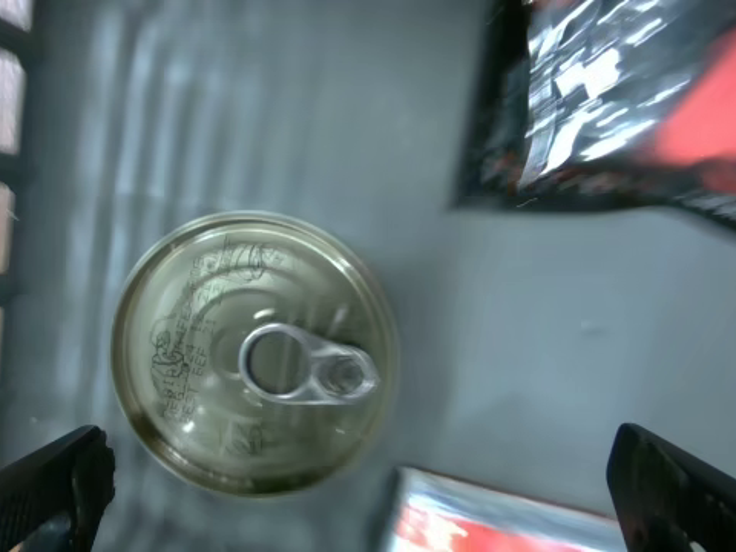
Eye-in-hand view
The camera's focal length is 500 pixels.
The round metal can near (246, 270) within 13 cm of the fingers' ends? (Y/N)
Y

